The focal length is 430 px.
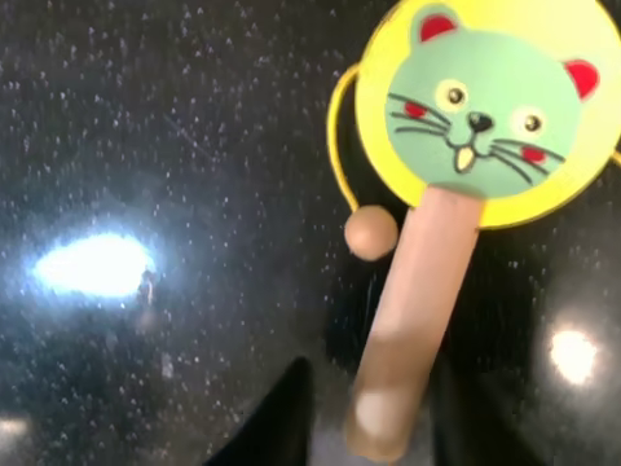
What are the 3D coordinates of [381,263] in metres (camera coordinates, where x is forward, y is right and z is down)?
(0.094, 0.016, 0.007)

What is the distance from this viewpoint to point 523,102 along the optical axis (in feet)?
0.213

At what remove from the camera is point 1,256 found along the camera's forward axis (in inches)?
4.99

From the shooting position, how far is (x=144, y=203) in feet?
0.364

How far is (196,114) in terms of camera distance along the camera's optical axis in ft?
0.338

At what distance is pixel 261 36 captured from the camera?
9.5 centimetres

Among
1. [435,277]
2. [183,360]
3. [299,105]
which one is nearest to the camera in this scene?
[435,277]

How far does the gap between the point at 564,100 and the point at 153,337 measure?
0.359 ft

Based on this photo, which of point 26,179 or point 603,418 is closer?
point 603,418

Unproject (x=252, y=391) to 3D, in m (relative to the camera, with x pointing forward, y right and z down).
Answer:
(0.111, -0.015, 0.041)

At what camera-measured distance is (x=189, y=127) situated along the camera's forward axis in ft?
0.342

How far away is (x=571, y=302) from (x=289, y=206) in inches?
2.56

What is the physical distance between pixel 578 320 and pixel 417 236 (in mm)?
42

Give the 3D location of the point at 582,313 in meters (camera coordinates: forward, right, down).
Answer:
(0.084, 0.057, 0.017)

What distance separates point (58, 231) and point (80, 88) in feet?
0.125

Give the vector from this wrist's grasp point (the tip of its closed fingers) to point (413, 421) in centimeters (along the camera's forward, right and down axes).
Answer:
(-2.5, 1.0, -0.3)

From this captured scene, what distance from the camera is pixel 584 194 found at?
0.264 feet

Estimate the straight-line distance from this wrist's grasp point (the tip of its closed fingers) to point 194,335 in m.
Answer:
0.043

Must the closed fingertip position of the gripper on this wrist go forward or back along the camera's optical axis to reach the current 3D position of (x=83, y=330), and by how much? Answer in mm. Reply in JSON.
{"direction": "forward", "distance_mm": 26}

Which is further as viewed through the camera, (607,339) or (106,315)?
(106,315)

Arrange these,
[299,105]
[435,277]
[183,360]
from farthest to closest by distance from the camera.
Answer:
[183,360], [299,105], [435,277]

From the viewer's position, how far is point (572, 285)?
8.4 cm

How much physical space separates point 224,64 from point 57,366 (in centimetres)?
9.8

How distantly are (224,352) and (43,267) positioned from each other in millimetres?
57

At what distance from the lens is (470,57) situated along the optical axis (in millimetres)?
66

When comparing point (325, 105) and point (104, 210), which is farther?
point (104, 210)

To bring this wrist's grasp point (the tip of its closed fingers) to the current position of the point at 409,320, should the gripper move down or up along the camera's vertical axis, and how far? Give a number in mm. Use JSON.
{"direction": "up", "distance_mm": 19}
